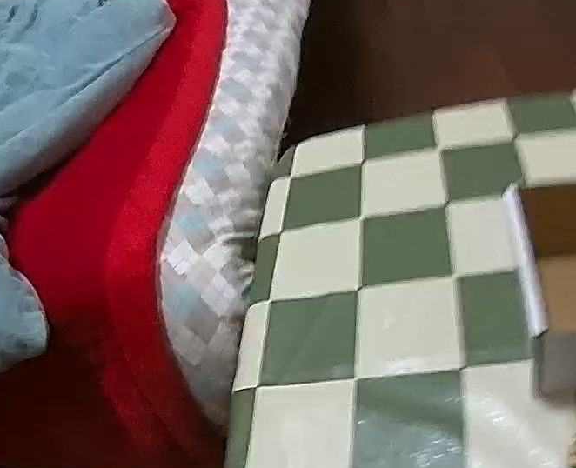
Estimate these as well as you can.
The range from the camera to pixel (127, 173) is 57 cm.
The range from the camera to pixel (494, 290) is 36 cm.
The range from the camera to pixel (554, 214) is 33 cm.
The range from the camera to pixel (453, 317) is 36 cm.
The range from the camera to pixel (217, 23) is 86 cm.
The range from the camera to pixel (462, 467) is 28 cm.
